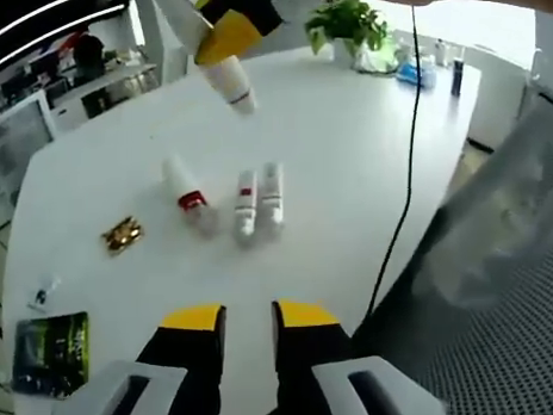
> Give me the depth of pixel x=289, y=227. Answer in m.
That's 0.320 m.
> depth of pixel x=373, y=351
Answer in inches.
Approximately 7.7 in.
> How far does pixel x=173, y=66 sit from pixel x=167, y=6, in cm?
Roughly 180.0 cm in a straight line.
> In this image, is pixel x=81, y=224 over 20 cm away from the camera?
Yes.
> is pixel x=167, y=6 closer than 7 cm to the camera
No.
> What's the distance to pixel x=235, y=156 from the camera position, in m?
About 0.456 m.
